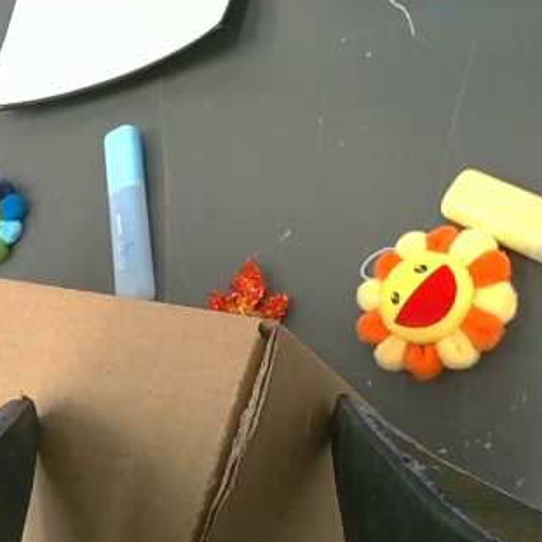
<question>If every pixel's x is replaced by the image width minus x, which side of the sunflower toy at 438,304 does the blue marker at 131,257 land on, right or left?</question>
<answer>Right.</answer>
<question>Going sideways from the right border of the picture to the blue marker at 131,257, would the path cross the sunflower toy at 438,304's horizontal position?</question>
<answer>Yes.</answer>
